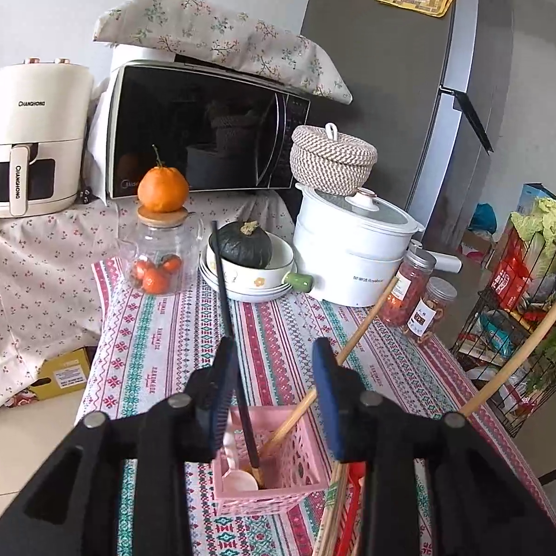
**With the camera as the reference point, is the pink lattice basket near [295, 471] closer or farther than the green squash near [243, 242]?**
Closer.

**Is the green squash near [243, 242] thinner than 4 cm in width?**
No.

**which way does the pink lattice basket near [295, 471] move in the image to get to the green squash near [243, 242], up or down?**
Up.

